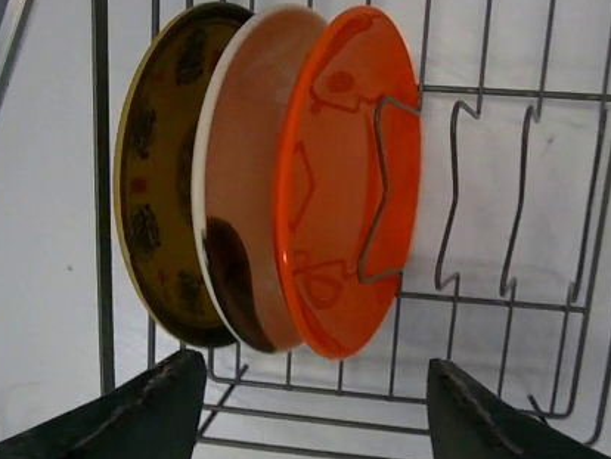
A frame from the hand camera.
**Question:** Distance of the plate located at <329, 194> from the gripper fingertips?
**Answer:** Measured at the fingertips, my distance to the plate located at <329, 194> is 10.1 centimetres.

**Question:** quick check: the dish rack located at <533, 323> left or right of the tool tip
**Answer:** The lateral correction needed for the dish rack located at <533, 323> is to the right.

**Question:** What advance is still needed to bring the fingertips level with the dish rack located at <533, 323>?
**Answer:** Projected onto the approach axis, the distance from the fingertips to the dish rack located at <533, 323> comes to 12.4 centimetres.

